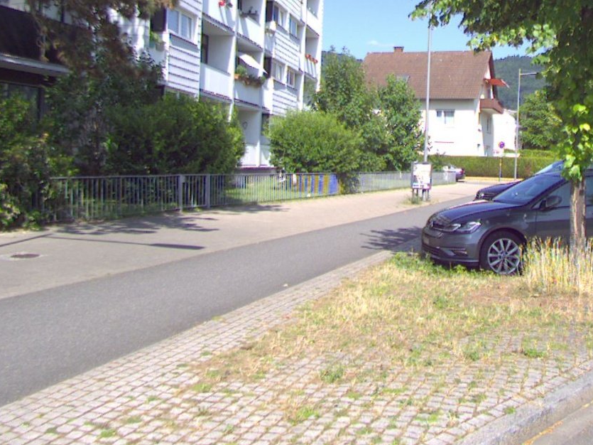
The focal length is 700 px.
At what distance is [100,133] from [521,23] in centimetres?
1231

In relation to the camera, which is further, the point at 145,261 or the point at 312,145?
the point at 312,145

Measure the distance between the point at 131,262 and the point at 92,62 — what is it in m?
6.91

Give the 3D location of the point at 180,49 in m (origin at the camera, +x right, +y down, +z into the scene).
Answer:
(-3.79, -5.53, 23.40)

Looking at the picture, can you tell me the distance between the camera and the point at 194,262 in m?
9.28

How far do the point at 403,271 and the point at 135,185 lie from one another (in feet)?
30.7

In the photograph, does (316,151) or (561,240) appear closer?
(561,240)

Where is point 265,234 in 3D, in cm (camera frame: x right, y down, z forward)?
(-53, 18, 1258)

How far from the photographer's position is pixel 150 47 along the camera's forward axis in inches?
848

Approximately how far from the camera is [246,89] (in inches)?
1204

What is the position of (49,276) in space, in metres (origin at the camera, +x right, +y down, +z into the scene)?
(-2.62, 0.54, 7.92)

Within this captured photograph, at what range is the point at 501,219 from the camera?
9339mm

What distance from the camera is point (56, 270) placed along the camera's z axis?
8272 mm

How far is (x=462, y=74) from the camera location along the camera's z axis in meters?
62.0

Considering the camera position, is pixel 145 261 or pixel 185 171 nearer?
pixel 145 261

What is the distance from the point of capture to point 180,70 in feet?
77.2

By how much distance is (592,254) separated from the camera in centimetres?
775

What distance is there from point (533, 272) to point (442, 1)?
10.0 feet

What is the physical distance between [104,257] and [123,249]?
2.61 ft

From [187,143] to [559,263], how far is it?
428 inches

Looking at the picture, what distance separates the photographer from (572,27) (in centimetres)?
710

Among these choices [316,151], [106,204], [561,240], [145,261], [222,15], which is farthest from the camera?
[222,15]

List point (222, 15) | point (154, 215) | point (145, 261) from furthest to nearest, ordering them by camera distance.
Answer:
point (222, 15) → point (154, 215) → point (145, 261)
